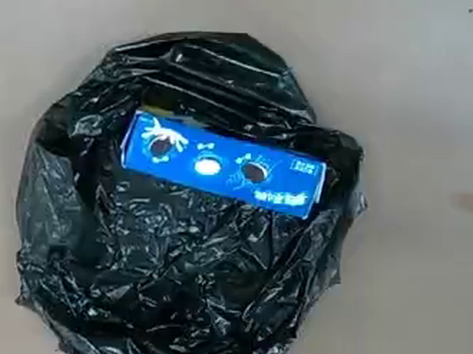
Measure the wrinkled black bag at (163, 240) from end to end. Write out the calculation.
True size ≈ 33.0 cm
Edge pixels: (60, 340), (307, 103)
Size in the image = √((307 − 60)² + (340 − 103)²) = 342 px
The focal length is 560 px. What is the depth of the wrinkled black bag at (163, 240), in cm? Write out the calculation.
Distance from the camera = focal length × true size ÷ size in the image = 560 × 33.0 ÷ 342 = 54.0 cm
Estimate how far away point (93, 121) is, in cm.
49.2
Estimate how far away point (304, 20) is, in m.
0.52
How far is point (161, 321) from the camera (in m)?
0.59
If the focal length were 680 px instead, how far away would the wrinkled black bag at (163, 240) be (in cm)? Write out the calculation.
Distance from the camera = focal length × true size ÷ size in the image = 680 × 33.0 ÷ 342 = 65.6 cm
